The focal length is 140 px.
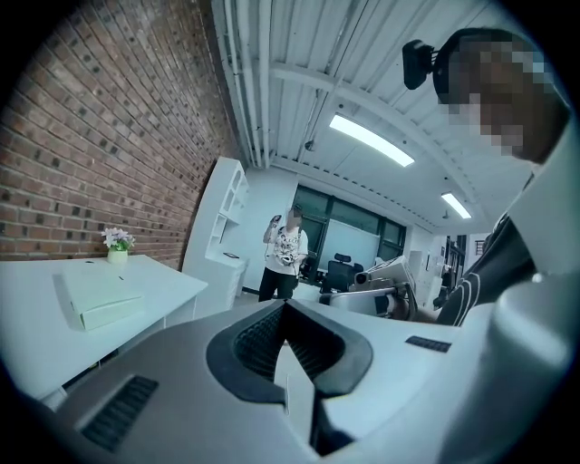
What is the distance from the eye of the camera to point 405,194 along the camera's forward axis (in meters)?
2.518

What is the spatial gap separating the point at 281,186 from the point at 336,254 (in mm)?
1822

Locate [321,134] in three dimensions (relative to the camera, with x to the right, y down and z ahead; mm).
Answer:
(548, -1558, 1867)

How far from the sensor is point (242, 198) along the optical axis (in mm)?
2114

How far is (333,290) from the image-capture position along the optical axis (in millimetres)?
2507

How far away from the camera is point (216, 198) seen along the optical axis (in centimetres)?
138.2

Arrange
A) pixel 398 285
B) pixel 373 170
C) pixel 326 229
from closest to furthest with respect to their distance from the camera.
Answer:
pixel 398 285, pixel 373 170, pixel 326 229

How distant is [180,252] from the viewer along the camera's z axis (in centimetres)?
128.1

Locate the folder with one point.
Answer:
(99, 295)

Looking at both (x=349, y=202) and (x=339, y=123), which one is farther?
(x=349, y=202)

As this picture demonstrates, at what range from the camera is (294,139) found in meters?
2.151

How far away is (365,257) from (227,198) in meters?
3.351

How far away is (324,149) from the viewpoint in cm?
219.6

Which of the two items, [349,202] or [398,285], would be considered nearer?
[398,285]

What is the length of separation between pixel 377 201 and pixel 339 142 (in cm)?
187.4

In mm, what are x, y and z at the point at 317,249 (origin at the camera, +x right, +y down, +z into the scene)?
(704, 398, 3059)

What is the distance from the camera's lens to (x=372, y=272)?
0.651ft

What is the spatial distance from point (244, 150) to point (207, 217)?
5.198 feet
